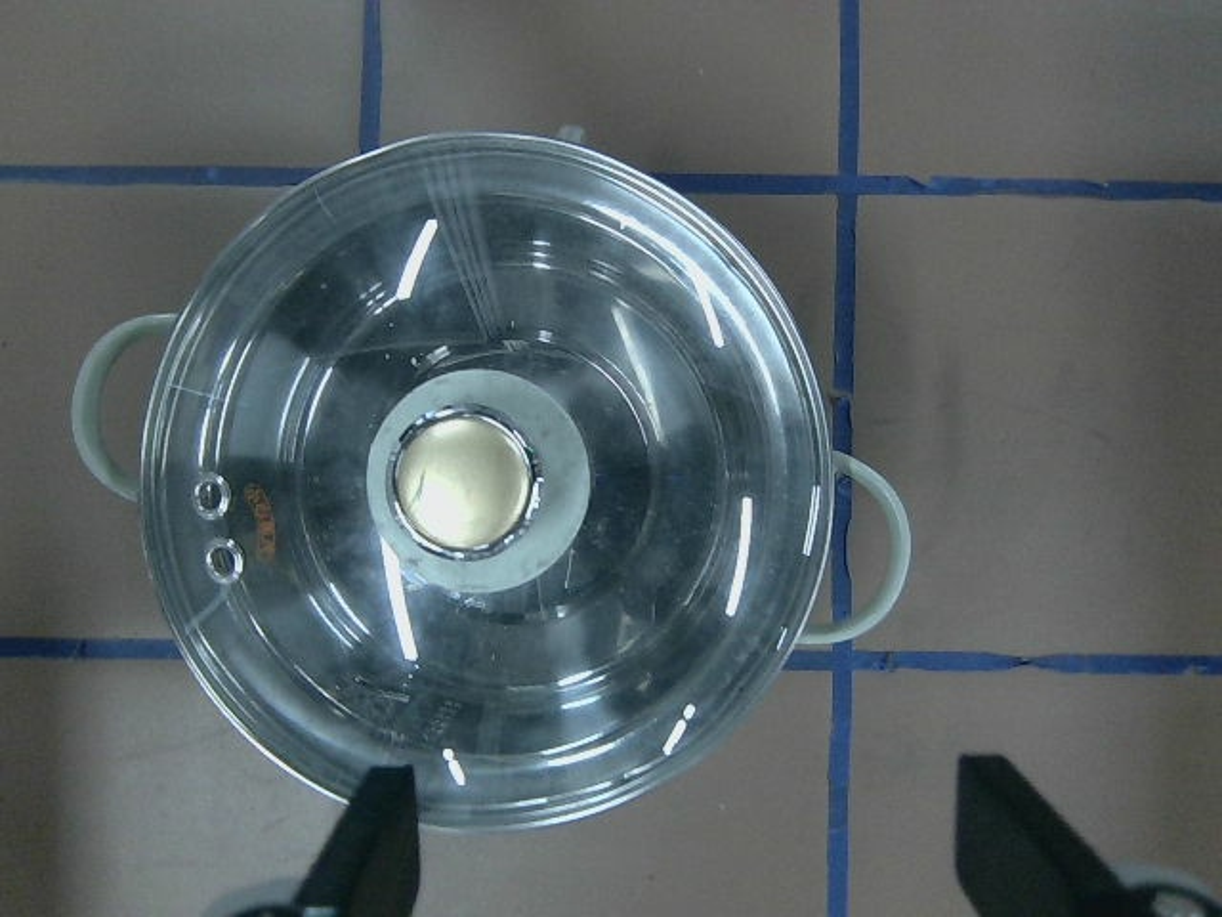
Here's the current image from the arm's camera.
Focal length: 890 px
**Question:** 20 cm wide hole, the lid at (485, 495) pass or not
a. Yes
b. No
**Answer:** b.

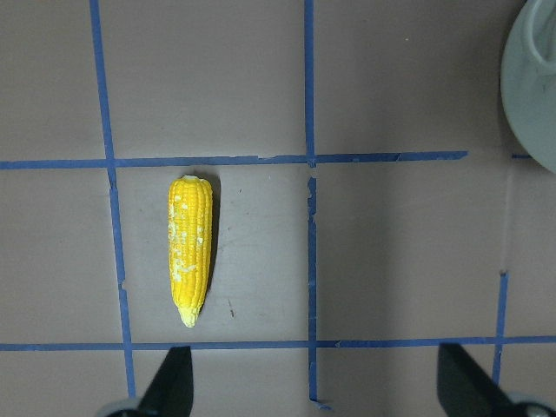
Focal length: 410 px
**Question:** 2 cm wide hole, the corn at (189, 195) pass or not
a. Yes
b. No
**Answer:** b.

